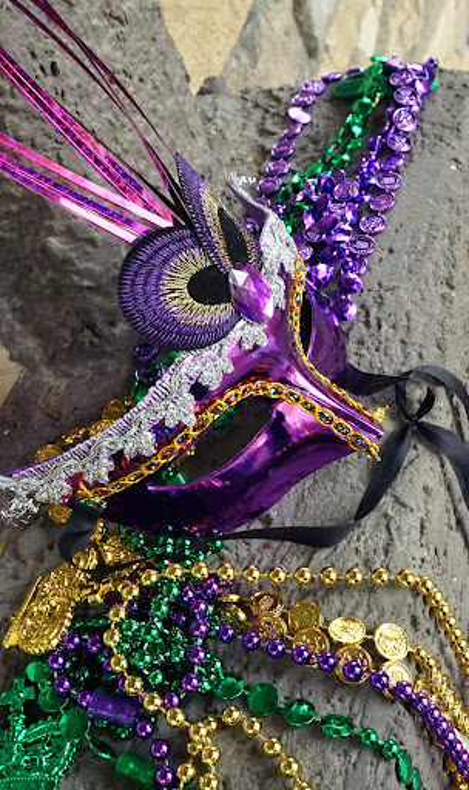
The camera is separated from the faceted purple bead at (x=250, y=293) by 49.4 cm.
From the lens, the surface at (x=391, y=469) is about 53.3 cm away.
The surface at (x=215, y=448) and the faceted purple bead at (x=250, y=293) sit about 8.4 cm from each other.
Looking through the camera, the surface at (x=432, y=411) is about 56.8 cm away.
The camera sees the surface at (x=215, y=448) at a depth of 55.2 cm.
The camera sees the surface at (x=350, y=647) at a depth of 49.8 cm.
